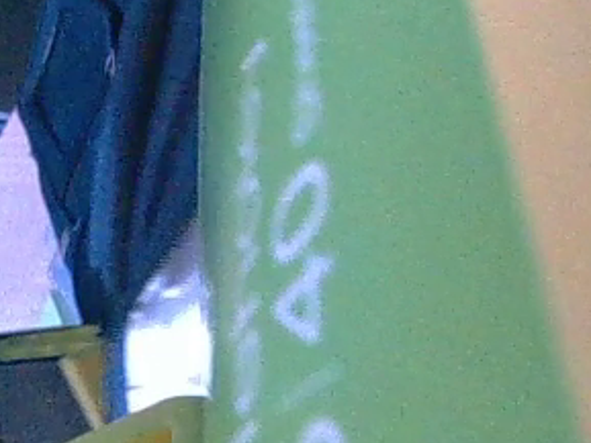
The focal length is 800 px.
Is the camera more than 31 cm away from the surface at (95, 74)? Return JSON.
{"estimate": true}
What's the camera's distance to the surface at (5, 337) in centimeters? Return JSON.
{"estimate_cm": 32.9}
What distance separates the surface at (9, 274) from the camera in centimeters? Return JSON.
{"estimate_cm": 72.9}
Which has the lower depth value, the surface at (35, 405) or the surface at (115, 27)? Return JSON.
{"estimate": "surface at (35, 405)"}
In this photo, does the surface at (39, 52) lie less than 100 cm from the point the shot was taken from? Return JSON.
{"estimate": true}
